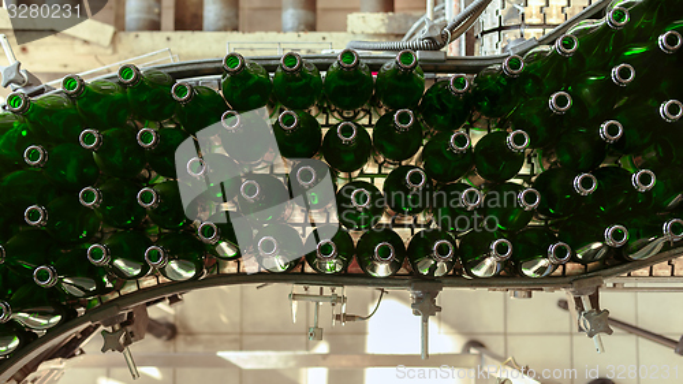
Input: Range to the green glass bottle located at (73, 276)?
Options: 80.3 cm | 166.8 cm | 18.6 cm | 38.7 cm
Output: 80.3 cm
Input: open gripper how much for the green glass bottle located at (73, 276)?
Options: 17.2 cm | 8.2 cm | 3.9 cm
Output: 8.2 cm
